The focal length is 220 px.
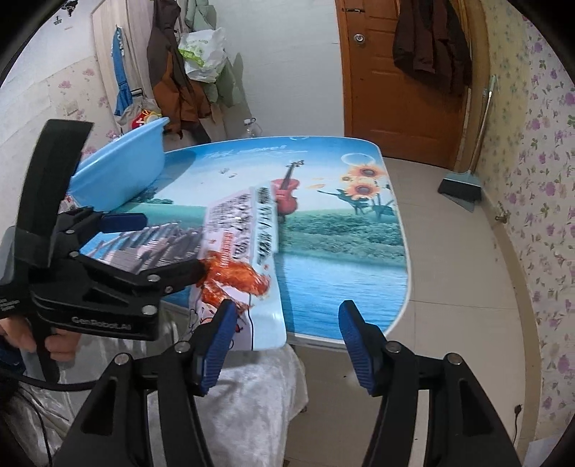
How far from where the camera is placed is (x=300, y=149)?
0.331 meters

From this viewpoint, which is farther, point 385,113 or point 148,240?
point 385,113

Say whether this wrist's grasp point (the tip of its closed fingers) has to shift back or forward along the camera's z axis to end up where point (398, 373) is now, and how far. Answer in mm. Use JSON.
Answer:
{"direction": "back", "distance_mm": 72}

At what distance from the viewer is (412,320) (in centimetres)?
65.9

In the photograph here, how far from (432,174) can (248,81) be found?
150.7 cm

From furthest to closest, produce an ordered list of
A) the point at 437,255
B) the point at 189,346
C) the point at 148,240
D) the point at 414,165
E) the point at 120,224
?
the point at 414,165
the point at 437,255
the point at 148,240
the point at 120,224
the point at 189,346

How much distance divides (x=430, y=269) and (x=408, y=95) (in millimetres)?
1153

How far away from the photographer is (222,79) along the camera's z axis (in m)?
1.080

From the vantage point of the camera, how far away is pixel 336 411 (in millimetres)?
501

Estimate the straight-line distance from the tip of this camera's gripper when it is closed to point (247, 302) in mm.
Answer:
26

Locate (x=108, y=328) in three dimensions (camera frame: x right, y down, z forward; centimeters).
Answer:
(-9.1, 4.2, 7.8)

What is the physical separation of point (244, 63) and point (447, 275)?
1.829 metres

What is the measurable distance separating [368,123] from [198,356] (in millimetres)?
1657

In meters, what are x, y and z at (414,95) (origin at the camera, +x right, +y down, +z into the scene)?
(0.847, -1.012, 1.027)

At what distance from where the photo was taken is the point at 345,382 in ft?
1.843

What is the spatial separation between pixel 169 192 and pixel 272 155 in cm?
16.8

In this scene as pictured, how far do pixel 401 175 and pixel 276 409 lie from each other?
4.908 ft

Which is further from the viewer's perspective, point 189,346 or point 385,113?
point 385,113

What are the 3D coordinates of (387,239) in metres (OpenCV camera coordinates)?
(0.084, -0.006, 0.173)

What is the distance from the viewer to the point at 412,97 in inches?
41.22

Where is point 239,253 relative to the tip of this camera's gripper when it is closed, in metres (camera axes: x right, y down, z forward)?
(-0.037, -0.032, 0.031)

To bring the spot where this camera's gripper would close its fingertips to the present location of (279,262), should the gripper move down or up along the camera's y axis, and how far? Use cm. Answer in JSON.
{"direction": "up", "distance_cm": 2.4}

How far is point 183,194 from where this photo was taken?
26.9cm

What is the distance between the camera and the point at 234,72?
1.250 m

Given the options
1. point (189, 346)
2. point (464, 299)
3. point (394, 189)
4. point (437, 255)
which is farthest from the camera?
point (394, 189)

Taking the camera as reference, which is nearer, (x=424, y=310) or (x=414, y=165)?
(x=424, y=310)

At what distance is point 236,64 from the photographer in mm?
1196
